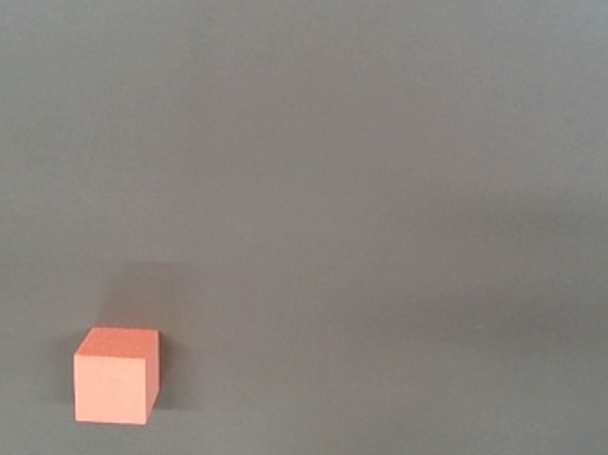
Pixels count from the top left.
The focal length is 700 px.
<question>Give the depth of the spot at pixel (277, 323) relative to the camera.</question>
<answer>~63.7 centimetres</answer>
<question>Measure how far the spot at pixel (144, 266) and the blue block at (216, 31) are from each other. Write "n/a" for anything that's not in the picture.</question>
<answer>n/a</answer>
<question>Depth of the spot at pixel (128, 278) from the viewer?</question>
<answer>~62.1 centimetres</answer>
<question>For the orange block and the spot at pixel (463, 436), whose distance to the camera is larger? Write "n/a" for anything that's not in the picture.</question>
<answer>The spot at pixel (463, 436)</answer>
